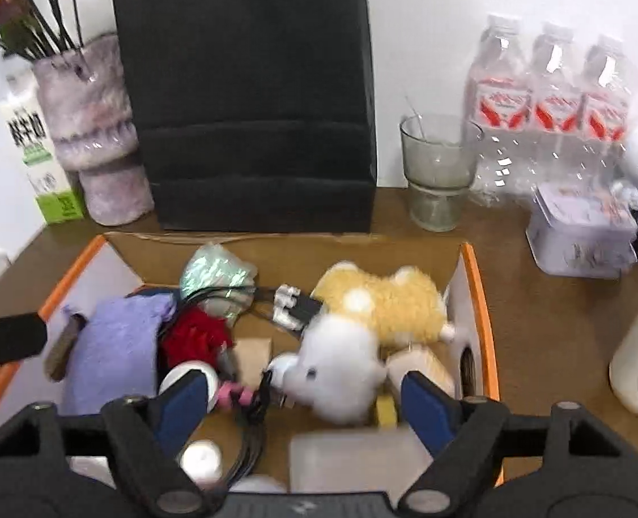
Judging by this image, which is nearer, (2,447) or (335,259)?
(2,447)

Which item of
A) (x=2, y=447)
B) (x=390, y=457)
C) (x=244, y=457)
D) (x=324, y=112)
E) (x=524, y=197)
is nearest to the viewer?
(x=2, y=447)

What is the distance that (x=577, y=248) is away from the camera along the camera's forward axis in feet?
1.15

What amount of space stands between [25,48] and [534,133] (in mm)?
574

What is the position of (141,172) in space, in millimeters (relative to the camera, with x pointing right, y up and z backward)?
(-222, 111, -491)

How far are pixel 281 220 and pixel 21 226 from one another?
2.018ft

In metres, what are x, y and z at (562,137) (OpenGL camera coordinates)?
(0.265, 0.134, -0.391)

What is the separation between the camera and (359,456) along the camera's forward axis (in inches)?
8.39

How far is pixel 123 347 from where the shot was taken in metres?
0.28

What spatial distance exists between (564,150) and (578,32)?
0.14m

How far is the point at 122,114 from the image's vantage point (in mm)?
422

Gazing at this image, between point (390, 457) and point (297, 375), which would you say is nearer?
point (390, 457)

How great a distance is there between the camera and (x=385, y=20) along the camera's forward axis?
397 millimetres

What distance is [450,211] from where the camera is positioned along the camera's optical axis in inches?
16.64

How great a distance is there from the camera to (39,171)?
1.570 ft

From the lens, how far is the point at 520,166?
1.403 ft

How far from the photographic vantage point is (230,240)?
338 millimetres

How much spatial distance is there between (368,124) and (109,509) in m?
0.36

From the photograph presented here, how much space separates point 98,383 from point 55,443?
235mm

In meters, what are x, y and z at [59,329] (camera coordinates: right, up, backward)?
(-0.209, -0.055, -0.290)

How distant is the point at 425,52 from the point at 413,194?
0.16 meters

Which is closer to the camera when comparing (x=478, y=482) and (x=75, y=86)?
(x=478, y=482)

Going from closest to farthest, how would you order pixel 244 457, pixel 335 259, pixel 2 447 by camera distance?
pixel 2 447 → pixel 244 457 → pixel 335 259
